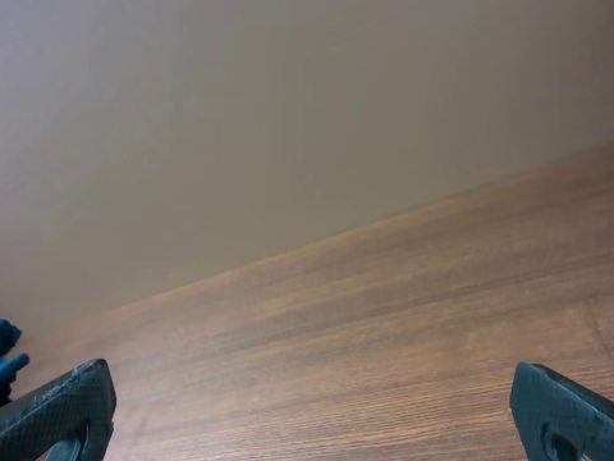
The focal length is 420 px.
Need to know the nearer one: the spot at (x=496, y=441) or the spot at (x=127, y=338).
the spot at (x=496, y=441)
How far apart are the spot at (x=127, y=338) and the spot at (x=28, y=234) in real space, point to point?
approx. 28.5 centimetres
What's the z-distance of the spot at (x=357, y=305) from the camera?
approx. 46.4 centimetres
Please estimate how far the spot at (x=502, y=365) lies from the spot at (x=357, y=305).
approx. 18.0 centimetres
